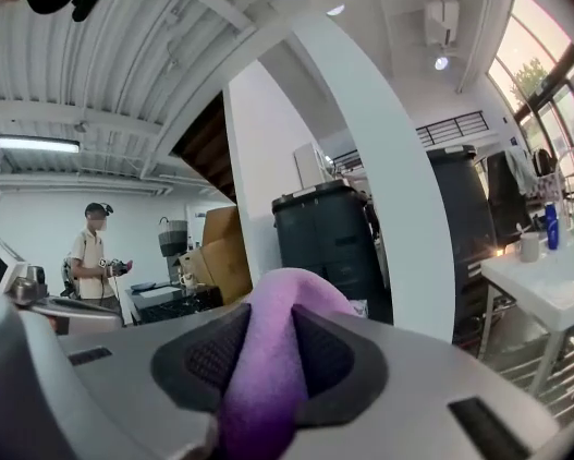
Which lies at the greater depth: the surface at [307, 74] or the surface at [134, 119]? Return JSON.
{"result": "surface at [307, 74]"}

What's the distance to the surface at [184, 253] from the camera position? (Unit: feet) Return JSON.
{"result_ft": 5.9}

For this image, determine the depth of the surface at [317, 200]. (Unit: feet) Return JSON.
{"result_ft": 2.9}

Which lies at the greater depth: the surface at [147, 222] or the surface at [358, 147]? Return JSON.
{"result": "surface at [147, 222]"}

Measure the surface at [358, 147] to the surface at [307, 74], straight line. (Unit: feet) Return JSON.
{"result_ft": 11.2}

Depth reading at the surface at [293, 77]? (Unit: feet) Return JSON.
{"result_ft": 8.3}

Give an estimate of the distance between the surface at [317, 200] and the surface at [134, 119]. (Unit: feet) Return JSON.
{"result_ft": 8.0}

